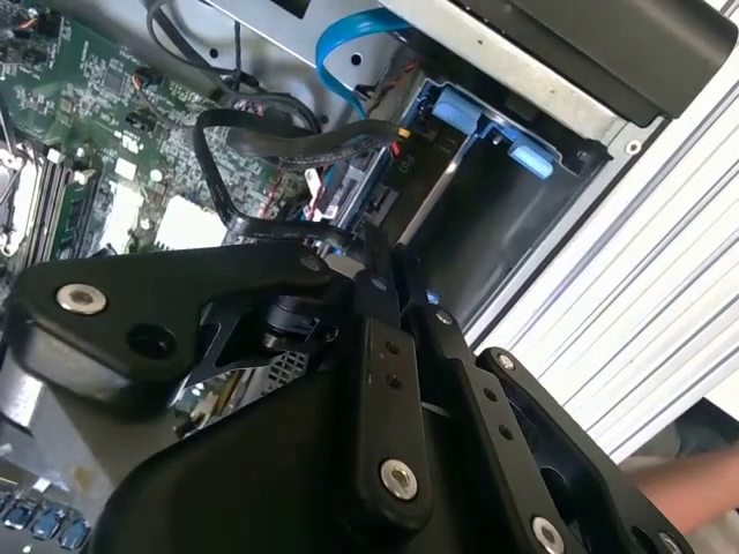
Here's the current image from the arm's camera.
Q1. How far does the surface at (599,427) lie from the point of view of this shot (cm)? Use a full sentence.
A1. The camera is separated from the surface at (599,427) by 41.7 centimetres.

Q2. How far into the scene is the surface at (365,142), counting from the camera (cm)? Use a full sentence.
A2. Measured from the camera, the surface at (365,142) is 15.9 centimetres away.

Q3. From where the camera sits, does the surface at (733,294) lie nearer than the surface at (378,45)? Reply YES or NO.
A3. NO

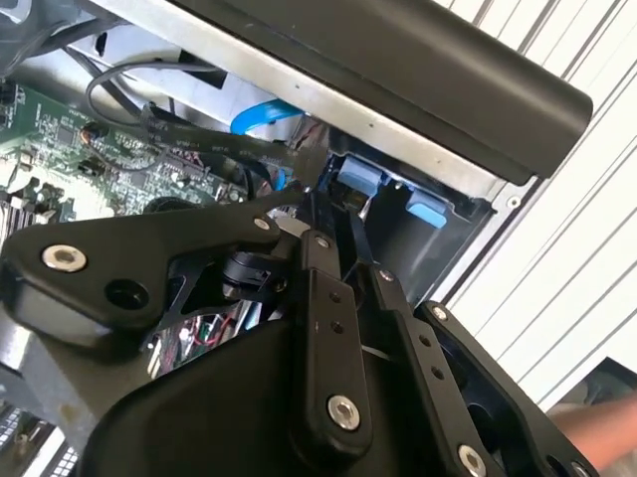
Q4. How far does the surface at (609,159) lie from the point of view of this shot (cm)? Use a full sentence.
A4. The camera is separated from the surface at (609,159) by 29.8 centimetres.

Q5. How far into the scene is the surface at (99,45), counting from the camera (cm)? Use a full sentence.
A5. Measured from the camera, the surface at (99,45) is 19.3 centimetres away.

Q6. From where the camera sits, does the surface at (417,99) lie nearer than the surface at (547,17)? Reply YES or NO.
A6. YES

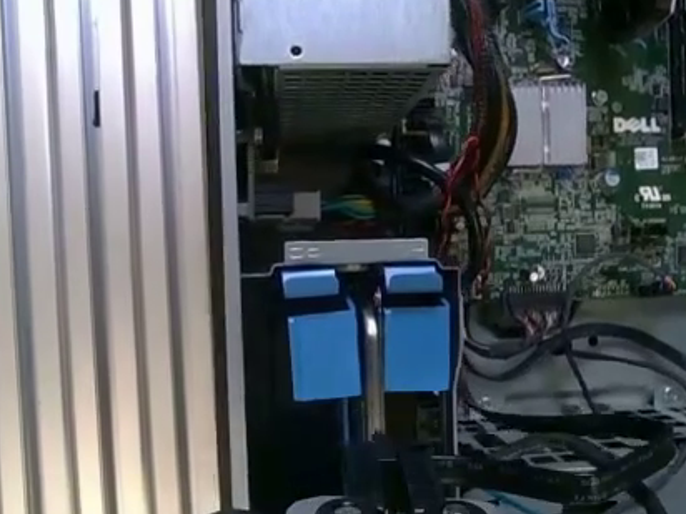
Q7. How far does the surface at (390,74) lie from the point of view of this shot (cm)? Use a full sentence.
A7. The camera is separated from the surface at (390,74) by 20.0 centimetres.

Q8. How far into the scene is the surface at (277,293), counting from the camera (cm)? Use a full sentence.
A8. Measured from the camera, the surface at (277,293) is 19.9 centimetres away.

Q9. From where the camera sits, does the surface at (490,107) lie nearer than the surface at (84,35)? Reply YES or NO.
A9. YES

